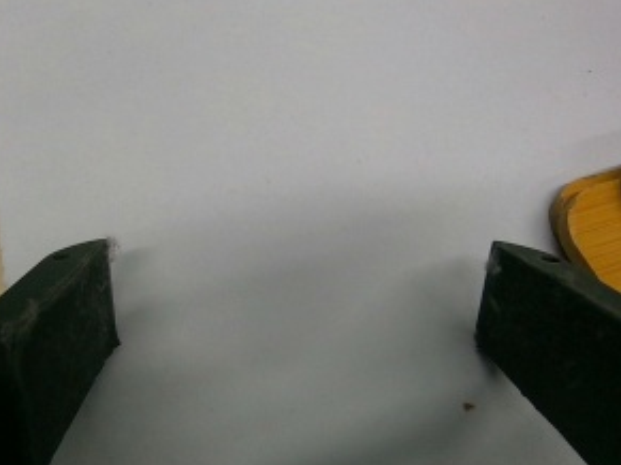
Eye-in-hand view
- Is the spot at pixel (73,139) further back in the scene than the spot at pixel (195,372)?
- Yes.
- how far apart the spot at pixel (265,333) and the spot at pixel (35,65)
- 11.4 cm.
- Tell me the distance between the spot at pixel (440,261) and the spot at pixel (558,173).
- 5.1 cm.
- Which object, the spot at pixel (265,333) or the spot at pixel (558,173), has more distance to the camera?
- The spot at pixel (558,173).
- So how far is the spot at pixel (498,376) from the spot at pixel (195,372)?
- 6.2 cm.
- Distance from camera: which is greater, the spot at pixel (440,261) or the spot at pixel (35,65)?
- The spot at pixel (35,65).
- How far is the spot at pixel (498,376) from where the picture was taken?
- 10.0 cm.
